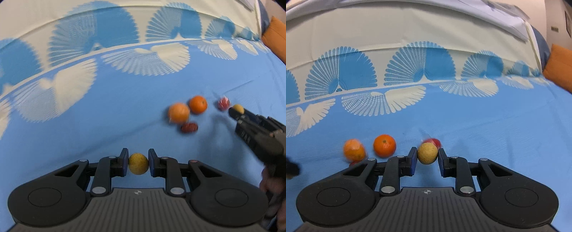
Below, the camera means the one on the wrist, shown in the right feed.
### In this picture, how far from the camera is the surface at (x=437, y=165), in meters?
approx. 0.187 m

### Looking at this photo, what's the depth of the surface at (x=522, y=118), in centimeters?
approx. 28.6 cm

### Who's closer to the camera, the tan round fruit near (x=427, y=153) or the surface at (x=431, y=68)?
the tan round fruit near (x=427, y=153)

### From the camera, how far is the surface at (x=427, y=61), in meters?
approx. 0.454 m

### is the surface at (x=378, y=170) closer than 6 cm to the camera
no

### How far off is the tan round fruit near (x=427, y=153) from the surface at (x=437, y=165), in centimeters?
approx. 6.5 cm

